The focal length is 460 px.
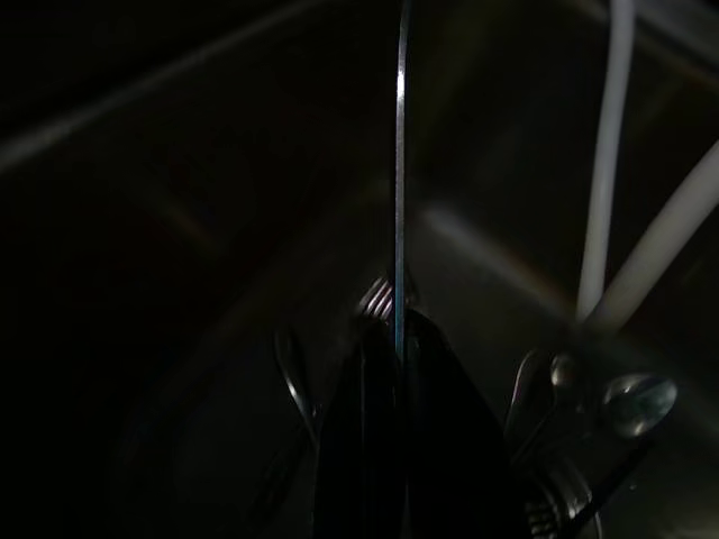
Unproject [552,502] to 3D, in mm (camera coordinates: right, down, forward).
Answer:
(130, 164, 302)

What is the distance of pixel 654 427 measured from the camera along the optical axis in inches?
13.13

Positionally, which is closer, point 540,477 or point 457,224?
point 540,477

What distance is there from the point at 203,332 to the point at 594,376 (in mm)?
289

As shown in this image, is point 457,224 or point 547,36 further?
point 457,224

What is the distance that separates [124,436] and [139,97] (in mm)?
193

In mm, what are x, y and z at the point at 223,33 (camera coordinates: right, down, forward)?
(-45, -75, 149)

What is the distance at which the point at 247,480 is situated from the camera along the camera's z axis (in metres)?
0.270

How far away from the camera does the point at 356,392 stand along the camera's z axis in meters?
0.078

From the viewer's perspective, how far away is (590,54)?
0.815ft

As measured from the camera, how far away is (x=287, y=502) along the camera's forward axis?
269mm

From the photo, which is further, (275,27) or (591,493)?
(591,493)

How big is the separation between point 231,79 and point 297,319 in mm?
185

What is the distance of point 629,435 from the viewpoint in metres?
0.329

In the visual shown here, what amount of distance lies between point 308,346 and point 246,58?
0.200m

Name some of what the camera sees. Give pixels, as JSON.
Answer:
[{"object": "knife", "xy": [401, 170]}]

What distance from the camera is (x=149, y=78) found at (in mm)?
137

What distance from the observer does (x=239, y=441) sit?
0.278 metres
